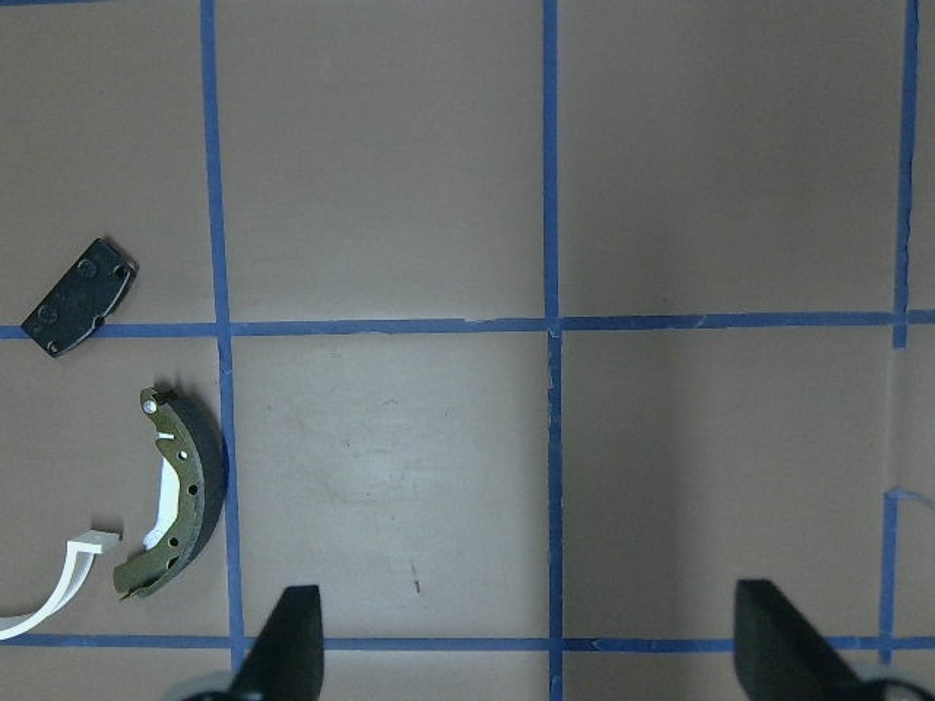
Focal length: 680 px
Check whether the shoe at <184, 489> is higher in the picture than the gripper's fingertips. Yes.
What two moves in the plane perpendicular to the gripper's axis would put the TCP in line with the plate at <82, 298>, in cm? In the end effector's frame, pointing the fingers straight at the plate at <82, 298> calls for a shift of 29.3 cm left and 5.9 cm up.
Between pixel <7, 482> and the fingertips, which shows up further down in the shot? In the shot, the fingertips appear further down.
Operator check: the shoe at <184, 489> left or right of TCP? In this image, the shoe at <184, 489> sits on the gripper's left.
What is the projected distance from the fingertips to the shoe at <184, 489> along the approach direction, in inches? Depth-wise, along the approach, the shoe at <184, 489> lies in front of the fingers by 12.3 in.
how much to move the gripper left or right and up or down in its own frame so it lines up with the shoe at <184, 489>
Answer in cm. The sideways and vertical offset from the gripper's axis to the shoe at <184, 489> is 21.8 cm left and 7.6 cm down.
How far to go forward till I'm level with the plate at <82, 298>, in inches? In the pointing direction, the distance still to close between the jaws and the plate at <82, 298> is 13.0 in.
